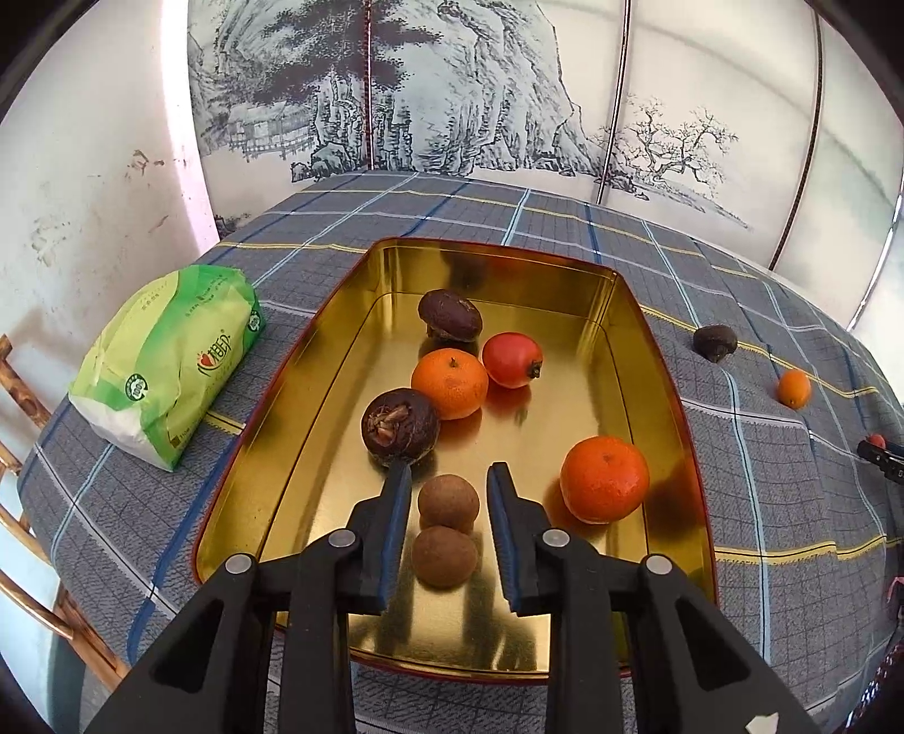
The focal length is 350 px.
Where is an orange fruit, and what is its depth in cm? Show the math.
Location: (453, 378)
Edge pixels: (427, 354), (477, 409)
Apparent size = √((477 − 427)² + (409 − 354)²) = 74 px
True size ≈ 3.7 cm
Distance = focal length × true size / apparent size = 350 × 3.7 / 74 = 17.5 cm
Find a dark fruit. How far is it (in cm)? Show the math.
Location: (400, 427)
Edge pixels: (366, 447), (433, 407)
Apparent size = √((433 − 366)² + (447 − 407)²) = 78 px
True size ≈ 3.5 cm
Distance = focal length × true size / apparent size = 350 × 3.5 / 78 = 15.7 cm
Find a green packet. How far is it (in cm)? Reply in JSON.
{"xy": [155, 368], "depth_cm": 13.9}
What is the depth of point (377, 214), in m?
0.40
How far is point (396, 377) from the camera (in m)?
0.20
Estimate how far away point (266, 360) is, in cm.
20.9
